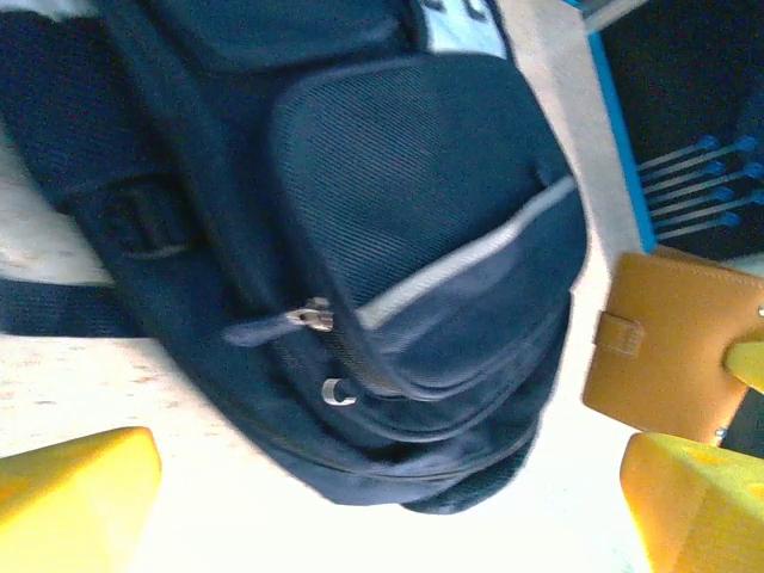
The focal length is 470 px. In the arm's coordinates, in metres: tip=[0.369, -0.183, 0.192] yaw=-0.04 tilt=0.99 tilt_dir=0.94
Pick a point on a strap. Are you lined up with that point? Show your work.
Strap: pixel (36, 309)
Where the gripper would land if lowered straight down: (154, 437)
Offset right in the image ≈ -0.058 m
Offset up in the image ≈ 0.055 m
Image right, in the arm's axes = (cos(yaw), sin(yaw)) = (cos(-0.04), sin(-0.04)) = (0.999, -0.040)
Image up, in the arm's axes = (-sin(yaw), cos(yaw)) = (0.040, 0.999)
Move = offset right · image right + offset up · image up = -0.058 · (0.999, -0.040) + 0.055 · (0.040, 0.999) = (-0.056, 0.057) m
New position = tip + move = (0.369, -0.183) + (-0.056, 0.057) = (0.313, -0.126) m
Distance to move = √((-0.056)² + 0.057²) = 0.080 m
Lined up (within 0.02 m)? 0.080 ≥ 0.02, so no
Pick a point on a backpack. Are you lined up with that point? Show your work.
Backpack: pixel (322, 193)
Where the gripper would land if lowered straight down: (154, 437)
Offset right in the image ≈ 0.025 m
Offset up in the image ≈ 0.097 m
Image right, in the arm's axes = (cos(yaw), sin(yaw)) = (cos(-0.04), sin(-0.04)) = (0.999, -0.040)
Image up, in the arm's axes = (-sin(yaw), cos(yaw)) = (0.040, 0.999)
Move = offset right · image right + offset up · image up = 0.025 · (0.999, -0.040) + 0.097 · (0.040, 0.999) = (0.029, 0.096) m
New position = tip + move = (0.369, -0.183) + (0.029, 0.096) = (0.398, -0.087) m
Distance to move = √(0.029² + 0.096²) = 0.100 m
Lined up (within 0.02 m)? 0.100 ≥ 0.02, so no
